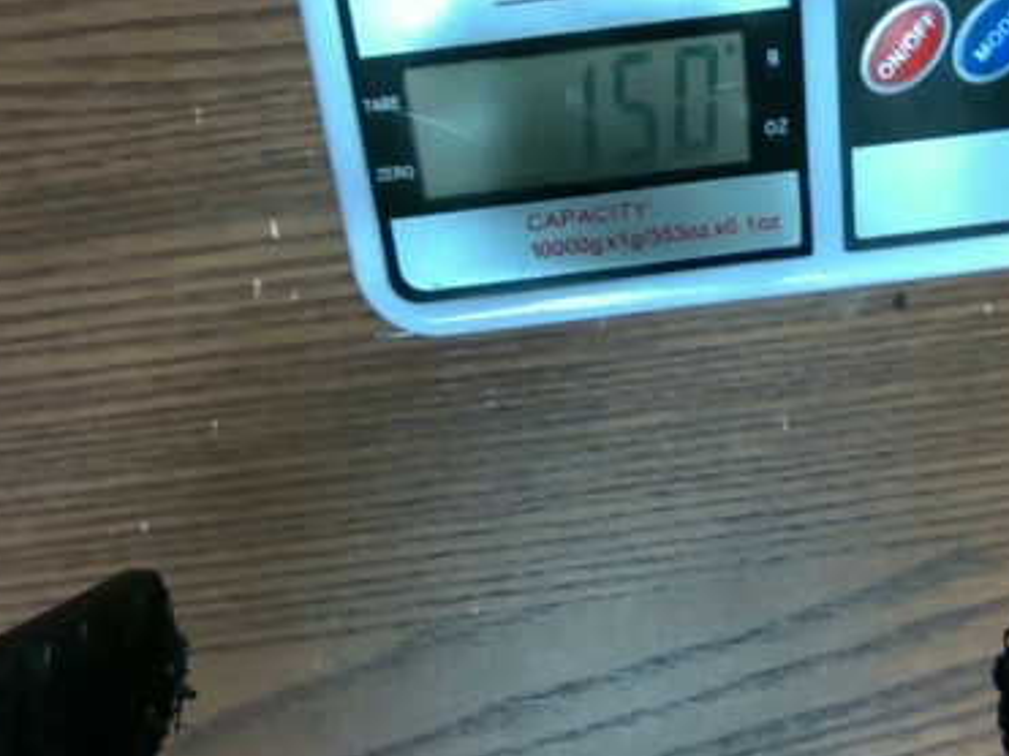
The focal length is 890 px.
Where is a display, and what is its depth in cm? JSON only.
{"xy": [618, 110], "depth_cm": 13.5}
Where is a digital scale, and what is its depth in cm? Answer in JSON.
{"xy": [738, 61], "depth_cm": 13.4}
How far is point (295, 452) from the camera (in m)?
0.163
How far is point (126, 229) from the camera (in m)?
0.154
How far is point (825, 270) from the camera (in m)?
0.145
